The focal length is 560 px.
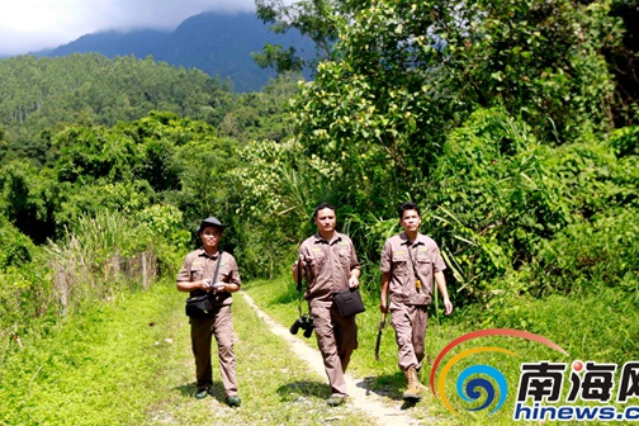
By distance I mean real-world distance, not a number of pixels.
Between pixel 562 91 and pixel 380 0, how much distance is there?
3724mm

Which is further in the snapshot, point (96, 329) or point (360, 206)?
point (360, 206)

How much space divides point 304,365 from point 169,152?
28410 mm

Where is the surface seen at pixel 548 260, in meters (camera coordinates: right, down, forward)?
(3.25, 0.67, 7.89)

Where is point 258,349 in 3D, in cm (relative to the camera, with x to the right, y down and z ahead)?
(-95, 211, 867)

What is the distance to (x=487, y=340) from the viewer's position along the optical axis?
6.76 meters

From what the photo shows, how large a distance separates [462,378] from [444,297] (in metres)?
0.80

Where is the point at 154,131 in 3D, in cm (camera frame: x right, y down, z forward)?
(-1389, -687, 4679)

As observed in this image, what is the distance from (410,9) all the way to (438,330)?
5732mm

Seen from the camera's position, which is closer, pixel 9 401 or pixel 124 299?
pixel 9 401

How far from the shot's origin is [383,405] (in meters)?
5.49

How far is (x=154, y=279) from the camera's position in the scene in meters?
18.3

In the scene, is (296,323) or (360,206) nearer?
(296,323)

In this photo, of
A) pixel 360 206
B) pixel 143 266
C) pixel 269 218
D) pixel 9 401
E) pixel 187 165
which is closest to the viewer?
pixel 9 401

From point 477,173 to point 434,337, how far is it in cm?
275

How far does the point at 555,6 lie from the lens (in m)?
11.2

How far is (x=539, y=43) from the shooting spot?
34.2ft

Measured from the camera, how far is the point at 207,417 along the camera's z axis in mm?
5505

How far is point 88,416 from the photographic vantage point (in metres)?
5.31

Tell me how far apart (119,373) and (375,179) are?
598 cm

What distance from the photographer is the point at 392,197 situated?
1030 centimetres

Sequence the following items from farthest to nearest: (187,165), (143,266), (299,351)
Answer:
(187,165)
(143,266)
(299,351)

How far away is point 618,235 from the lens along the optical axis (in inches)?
296
